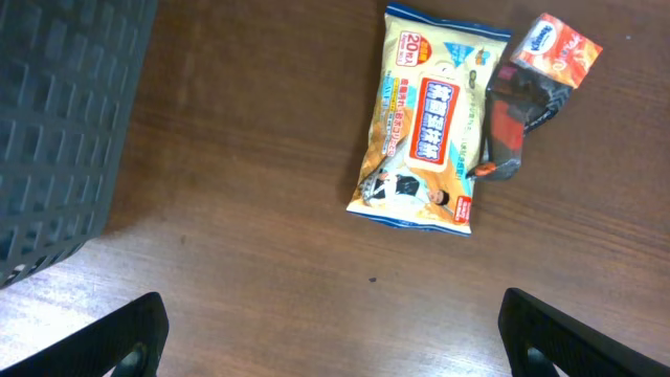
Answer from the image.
**Question:** Hey, is the dark small packet @ 513,126 within 0.2m of your fingertips right now? Yes or no?
**Answer:** No

**Question:** quick check: the orange box @ 565,47 left or right of the tool tip
**Answer:** Right

**Question:** What is the fingertip distance to the wipes pack @ 424,130? Roughly is fine.
**Answer:** Roughly 0.29m

**Question:** How much further along its pointing direction must the tool tip go to reach the level of the orange box @ 565,47? Roughly is fine.
**Answer:** Roughly 0.32m

